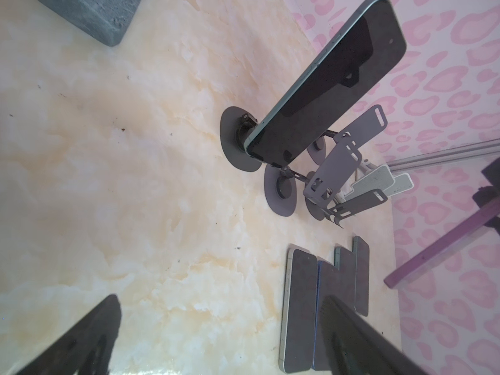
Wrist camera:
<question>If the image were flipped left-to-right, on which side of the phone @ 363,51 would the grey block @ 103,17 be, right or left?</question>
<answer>right</answer>
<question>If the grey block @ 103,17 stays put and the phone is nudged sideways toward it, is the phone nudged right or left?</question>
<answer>left</answer>
